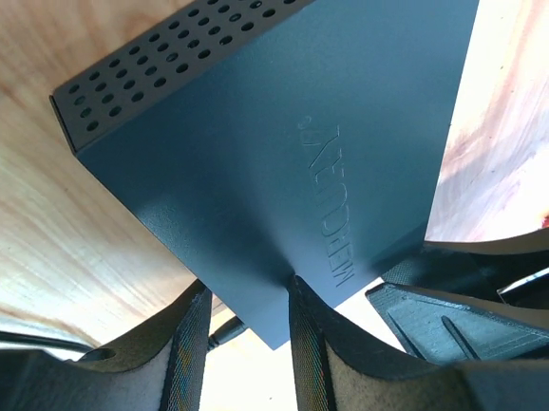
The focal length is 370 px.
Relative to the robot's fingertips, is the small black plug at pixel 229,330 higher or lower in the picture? lower
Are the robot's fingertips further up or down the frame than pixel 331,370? up
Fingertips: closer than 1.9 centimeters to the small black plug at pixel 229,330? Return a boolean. false
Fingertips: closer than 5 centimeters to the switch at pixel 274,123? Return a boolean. false
